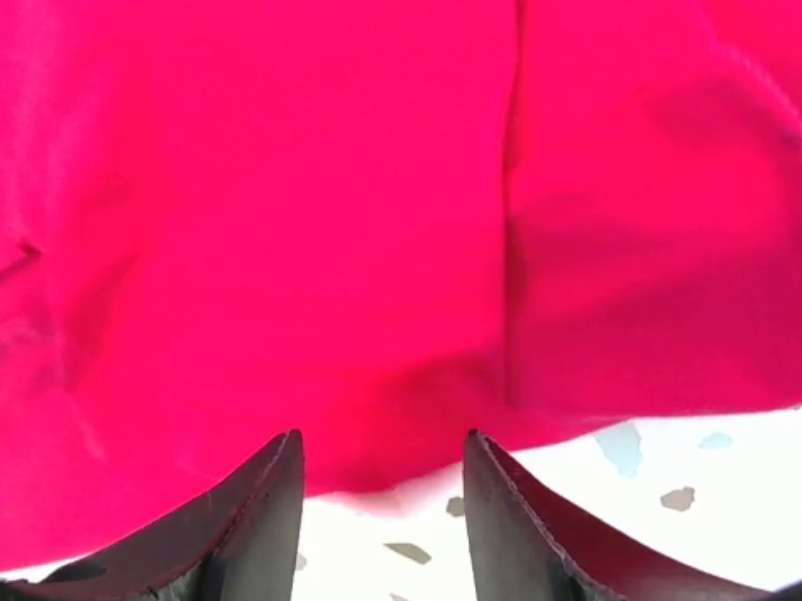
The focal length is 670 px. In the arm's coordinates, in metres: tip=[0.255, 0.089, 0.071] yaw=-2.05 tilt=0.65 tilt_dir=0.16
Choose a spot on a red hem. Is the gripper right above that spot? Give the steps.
Red hem: pixel (417, 442)
Spot straight below the gripper: (460, 364)
Error right in the image ≈ -0.014 m
Error up in the image ≈ -0.030 m
Image right, in the arm's axes = (cos(yaw), sin(yaw)) = (cos(-2.05), sin(-2.05)) = (-0.461, -0.887)
Image up, in the arm's axes = (-sin(yaw), cos(yaw)) = (0.887, -0.461)
Move = error right * image right + error up * image up = -0.014 * (-0.461, -0.887) + (-0.030) * (0.887, -0.461) = (-0.020, 0.026) m
Target = tip + move = (0.255, 0.089) + (-0.020, 0.026) = (0.235, 0.115) m
Distance to move = sqrt((-0.020)^2 + 0.026^2) = 0.033 m
Lined up (within 0.02 m)? 0.033 >= 0.02, so no
